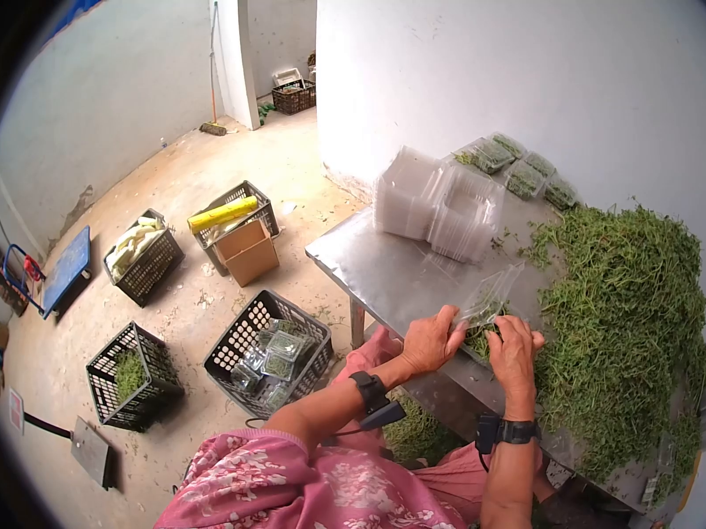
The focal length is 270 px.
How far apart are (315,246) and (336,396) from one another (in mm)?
311

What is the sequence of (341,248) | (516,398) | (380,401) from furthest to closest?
(341,248), (380,401), (516,398)

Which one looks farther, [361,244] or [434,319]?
[361,244]

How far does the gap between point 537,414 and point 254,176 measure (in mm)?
2200

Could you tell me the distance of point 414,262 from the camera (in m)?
0.548

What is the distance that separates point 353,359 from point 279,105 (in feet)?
9.359

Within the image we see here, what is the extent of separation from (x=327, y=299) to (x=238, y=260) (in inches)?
19.63

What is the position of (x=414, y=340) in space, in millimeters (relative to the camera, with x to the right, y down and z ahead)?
(96, 121, 413)

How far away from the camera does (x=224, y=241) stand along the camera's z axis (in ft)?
4.306

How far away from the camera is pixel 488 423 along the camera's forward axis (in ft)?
1.013

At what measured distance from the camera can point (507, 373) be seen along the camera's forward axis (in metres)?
0.325

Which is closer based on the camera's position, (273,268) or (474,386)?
(474,386)

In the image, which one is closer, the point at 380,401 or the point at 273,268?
the point at 380,401

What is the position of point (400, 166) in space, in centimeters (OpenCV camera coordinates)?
(8.9, -19.3, 50.5)

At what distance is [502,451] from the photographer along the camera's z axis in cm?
28.5

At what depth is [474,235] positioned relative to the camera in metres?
0.448

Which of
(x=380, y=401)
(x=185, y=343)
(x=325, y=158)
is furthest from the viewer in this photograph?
(x=325, y=158)

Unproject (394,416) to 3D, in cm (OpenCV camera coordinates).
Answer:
(5.7, 22.9, 36.0)

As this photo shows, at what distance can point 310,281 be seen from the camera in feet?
4.710

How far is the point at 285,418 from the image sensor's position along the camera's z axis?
312mm

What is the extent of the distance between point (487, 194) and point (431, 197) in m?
0.135

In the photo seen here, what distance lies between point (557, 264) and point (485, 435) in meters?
0.482

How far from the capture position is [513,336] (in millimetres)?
340
